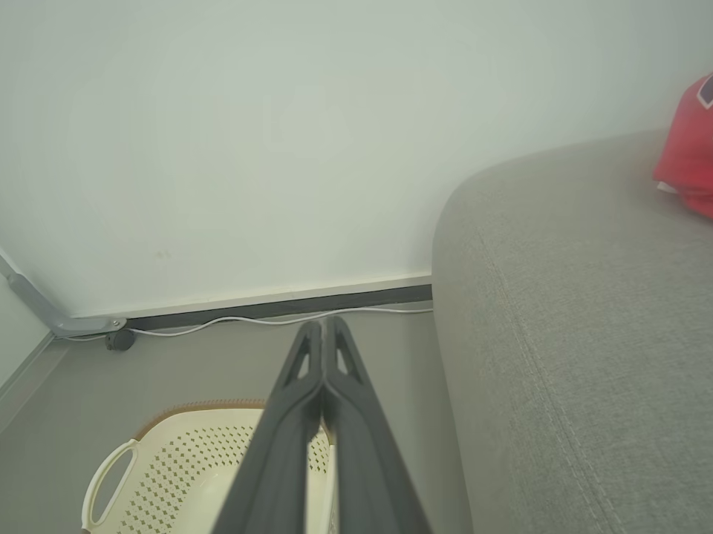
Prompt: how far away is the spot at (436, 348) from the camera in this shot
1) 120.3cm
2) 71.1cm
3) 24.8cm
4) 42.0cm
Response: 2

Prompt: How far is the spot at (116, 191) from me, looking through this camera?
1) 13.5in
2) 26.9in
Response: 2

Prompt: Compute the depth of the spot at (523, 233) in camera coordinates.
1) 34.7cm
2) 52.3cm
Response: 1

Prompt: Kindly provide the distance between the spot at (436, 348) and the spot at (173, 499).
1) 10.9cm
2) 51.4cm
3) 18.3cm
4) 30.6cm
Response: 2

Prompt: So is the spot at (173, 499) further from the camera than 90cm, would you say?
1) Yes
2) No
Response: 2

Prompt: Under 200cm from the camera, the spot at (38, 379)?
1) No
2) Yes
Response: 2

